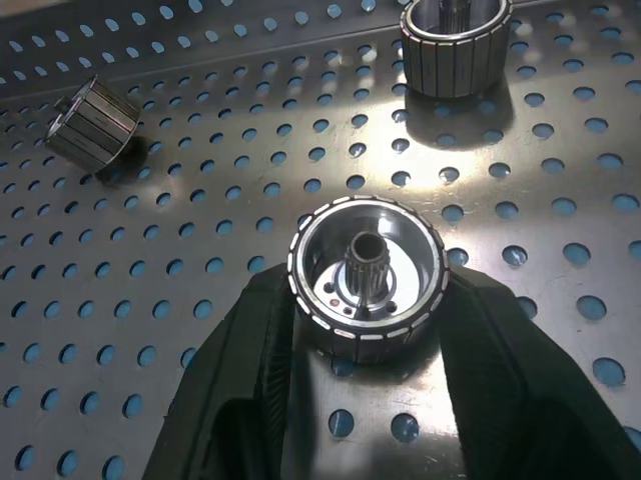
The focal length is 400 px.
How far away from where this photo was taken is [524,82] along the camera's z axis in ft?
0.481

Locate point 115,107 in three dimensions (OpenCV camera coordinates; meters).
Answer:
(-0.087, -0.060, 0.167)

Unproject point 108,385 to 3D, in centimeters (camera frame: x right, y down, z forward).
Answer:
(-6.6, 4.4, 12.3)

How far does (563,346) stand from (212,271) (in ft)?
0.350

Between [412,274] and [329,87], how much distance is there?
0.108 meters

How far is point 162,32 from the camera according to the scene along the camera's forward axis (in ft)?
0.674

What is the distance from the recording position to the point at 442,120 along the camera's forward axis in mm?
147

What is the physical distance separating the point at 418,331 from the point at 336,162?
0.080 meters

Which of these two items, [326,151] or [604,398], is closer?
[604,398]

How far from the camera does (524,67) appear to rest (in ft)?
0.496

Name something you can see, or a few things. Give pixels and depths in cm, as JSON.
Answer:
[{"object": "metal rollers", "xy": [368, 274], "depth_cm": 9.2}]

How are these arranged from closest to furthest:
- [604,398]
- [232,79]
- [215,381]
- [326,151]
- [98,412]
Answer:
[215,381], [604,398], [98,412], [326,151], [232,79]

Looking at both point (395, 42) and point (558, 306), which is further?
point (395, 42)

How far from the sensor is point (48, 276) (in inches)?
6.18

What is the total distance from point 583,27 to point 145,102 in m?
0.206

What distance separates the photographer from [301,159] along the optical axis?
6.07 inches

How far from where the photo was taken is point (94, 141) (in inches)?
6.47

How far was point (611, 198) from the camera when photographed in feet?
0.373
